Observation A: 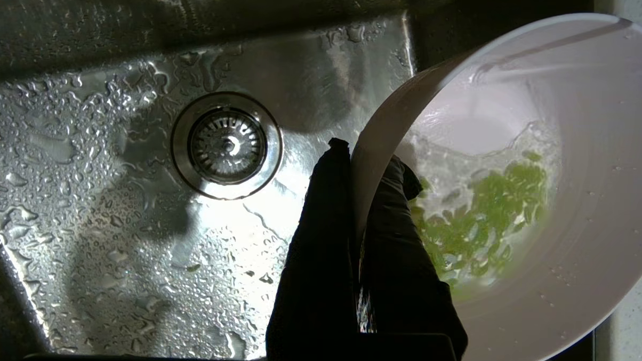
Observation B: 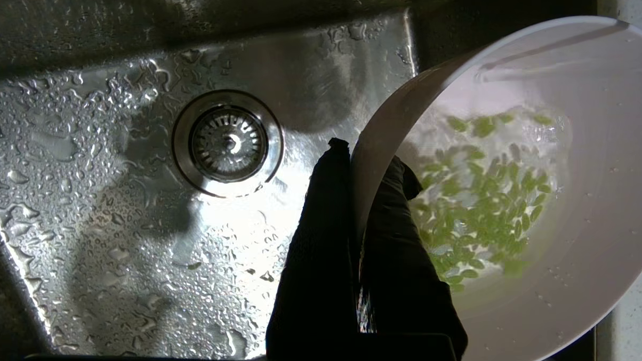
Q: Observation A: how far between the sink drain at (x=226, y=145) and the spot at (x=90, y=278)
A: 19.9 cm
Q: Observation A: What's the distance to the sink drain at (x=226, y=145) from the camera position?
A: 37.3 cm
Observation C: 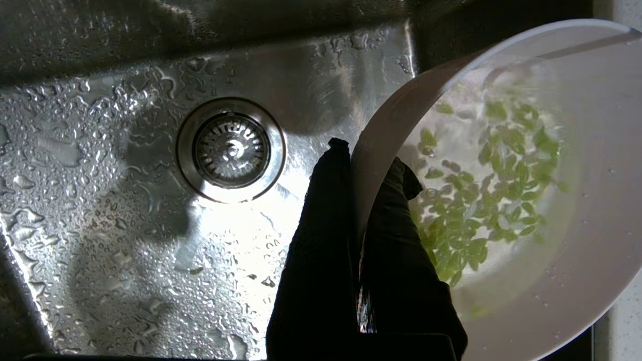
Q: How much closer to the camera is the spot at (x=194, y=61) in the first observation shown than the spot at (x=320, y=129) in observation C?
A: 5.7 cm
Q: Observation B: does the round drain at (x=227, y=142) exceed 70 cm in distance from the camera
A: no
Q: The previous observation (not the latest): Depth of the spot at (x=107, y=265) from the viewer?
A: 36.1 cm
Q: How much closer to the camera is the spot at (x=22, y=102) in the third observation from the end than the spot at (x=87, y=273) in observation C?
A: 5.2 cm
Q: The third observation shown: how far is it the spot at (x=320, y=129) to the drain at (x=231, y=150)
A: 10.2 cm
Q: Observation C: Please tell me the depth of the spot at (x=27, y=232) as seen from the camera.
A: 33.4 cm
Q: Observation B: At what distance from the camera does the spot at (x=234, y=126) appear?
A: 37.0 cm
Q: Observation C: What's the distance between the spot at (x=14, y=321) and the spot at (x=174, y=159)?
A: 22.1 cm
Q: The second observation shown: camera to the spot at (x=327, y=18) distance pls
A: 35.9 cm
